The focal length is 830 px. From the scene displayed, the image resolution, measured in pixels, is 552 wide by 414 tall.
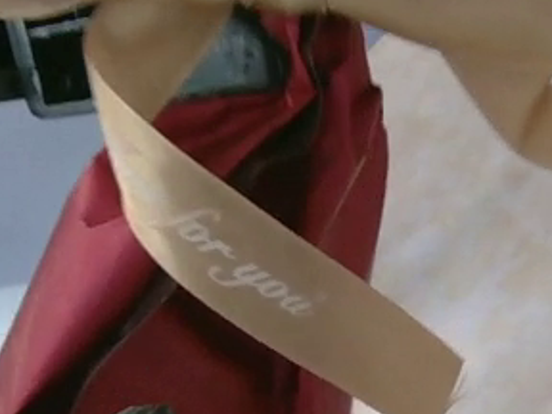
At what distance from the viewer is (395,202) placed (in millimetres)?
581

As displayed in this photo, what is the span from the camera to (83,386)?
0.222 metres

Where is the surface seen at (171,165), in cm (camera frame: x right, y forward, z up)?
(-2.0, 17.5, 0.8)

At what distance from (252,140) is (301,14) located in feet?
0.115

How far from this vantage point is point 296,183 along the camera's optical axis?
0.744 feet

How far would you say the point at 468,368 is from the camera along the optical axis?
44.6 cm

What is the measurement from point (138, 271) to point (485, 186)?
0.351 metres

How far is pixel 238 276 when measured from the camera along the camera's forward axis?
0.173 metres

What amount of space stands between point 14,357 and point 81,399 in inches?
0.83

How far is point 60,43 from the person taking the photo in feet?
0.836

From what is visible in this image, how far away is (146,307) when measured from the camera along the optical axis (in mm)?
218

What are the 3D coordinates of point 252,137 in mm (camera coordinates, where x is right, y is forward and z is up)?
(-5, 220, 17)

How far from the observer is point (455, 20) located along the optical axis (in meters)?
0.198

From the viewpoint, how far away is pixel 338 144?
8.87 inches

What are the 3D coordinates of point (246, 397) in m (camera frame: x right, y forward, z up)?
(-0.008, 0.240, -0.055)
